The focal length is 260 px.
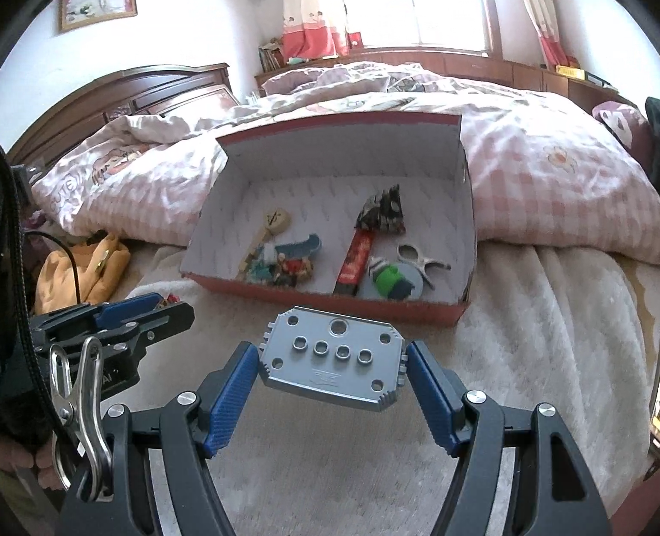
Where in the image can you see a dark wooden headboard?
(132, 104)

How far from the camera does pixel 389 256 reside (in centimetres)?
24.3

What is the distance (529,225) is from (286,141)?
28.1 cm

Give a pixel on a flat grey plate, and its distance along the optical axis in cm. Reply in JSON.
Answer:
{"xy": [332, 362], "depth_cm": 11.2}

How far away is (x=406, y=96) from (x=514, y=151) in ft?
0.762

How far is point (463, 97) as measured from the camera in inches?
13.58

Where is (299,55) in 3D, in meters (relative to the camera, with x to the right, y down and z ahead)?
(-0.283, -1.921, 1.793)

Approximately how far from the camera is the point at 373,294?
21.7 cm

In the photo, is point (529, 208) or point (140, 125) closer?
point (529, 208)

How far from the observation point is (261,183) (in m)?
0.345

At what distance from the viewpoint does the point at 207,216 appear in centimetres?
29.0

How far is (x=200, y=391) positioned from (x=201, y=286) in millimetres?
255

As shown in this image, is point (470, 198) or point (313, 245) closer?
point (470, 198)

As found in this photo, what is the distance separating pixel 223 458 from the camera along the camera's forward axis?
0.146m

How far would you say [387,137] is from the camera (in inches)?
9.29

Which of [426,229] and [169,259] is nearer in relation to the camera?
[426,229]

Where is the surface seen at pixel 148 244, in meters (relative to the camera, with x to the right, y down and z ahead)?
(-0.373, -0.052, 0.446)

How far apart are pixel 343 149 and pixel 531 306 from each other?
246 millimetres

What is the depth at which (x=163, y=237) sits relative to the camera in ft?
1.205
